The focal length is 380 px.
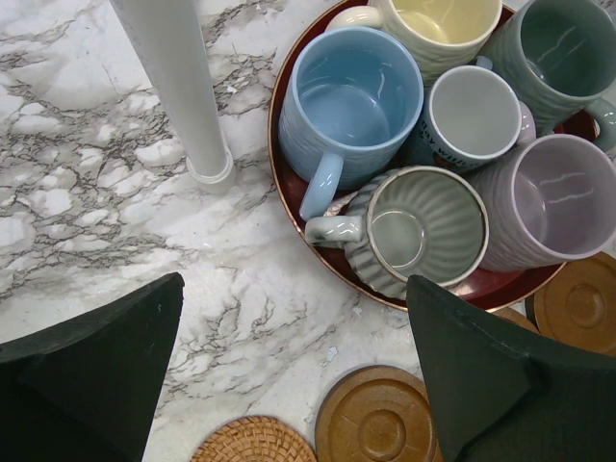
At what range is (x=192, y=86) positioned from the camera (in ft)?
0.496

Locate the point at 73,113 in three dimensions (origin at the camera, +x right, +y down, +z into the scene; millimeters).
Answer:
(-200, -103, 314)

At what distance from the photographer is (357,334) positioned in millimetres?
320

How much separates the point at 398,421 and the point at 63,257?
0.303m

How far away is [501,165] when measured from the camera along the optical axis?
0.268 m

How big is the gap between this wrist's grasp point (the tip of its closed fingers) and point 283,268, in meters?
0.172

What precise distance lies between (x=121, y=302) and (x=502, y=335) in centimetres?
10.3

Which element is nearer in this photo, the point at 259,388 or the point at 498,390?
the point at 498,390

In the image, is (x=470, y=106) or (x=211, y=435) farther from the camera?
(x=211, y=435)

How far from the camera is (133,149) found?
1.039 ft

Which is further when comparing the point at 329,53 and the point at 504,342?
the point at 329,53

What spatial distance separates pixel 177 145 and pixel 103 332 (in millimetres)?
259

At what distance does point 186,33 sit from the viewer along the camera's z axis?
4.83 inches

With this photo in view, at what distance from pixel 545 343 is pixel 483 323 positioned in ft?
0.047

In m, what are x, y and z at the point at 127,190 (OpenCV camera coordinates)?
(-0.153, -0.038, 0.312)

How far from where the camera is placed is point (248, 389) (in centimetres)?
30.3

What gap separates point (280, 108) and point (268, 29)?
0.313ft

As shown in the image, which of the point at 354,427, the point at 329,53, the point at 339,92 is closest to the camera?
the point at 329,53

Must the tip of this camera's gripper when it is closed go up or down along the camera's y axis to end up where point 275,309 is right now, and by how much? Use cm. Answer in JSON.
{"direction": "down", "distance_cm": 4.3}

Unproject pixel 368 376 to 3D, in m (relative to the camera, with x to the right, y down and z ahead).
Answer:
(0.046, 0.115, 0.306)

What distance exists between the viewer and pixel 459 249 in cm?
28.3

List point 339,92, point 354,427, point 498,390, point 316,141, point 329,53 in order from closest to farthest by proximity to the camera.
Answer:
1. point 498,390
2. point 316,141
3. point 329,53
4. point 354,427
5. point 339,92

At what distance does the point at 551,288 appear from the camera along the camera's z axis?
33.7cm

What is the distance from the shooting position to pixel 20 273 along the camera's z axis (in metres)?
0.293

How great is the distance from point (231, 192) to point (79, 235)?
126 mm

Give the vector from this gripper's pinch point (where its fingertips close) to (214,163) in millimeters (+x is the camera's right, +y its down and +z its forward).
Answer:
(-57, -66, 98)

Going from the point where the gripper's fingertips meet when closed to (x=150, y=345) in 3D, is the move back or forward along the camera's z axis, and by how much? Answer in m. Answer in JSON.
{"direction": "back", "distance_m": 0.030}
